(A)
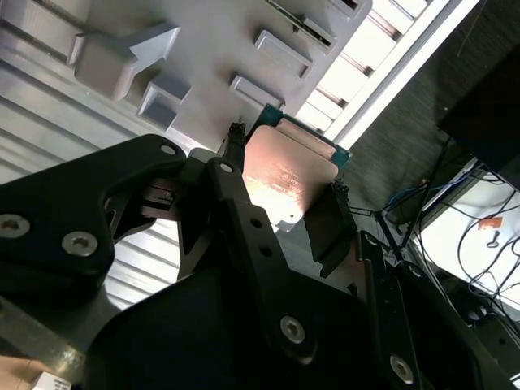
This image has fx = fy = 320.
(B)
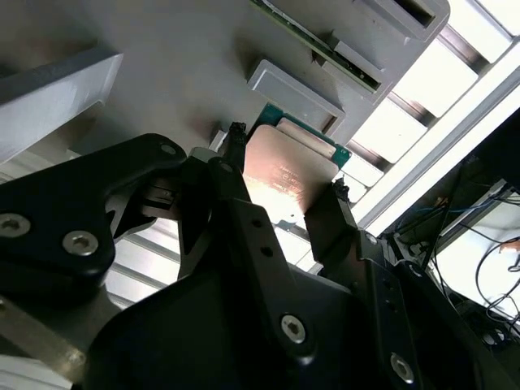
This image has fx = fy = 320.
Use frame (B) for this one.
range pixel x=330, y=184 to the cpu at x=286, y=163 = 0.02 meters
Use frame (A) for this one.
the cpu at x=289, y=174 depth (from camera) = 0.14 meters
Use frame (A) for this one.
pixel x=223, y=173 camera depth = 0.10 meters
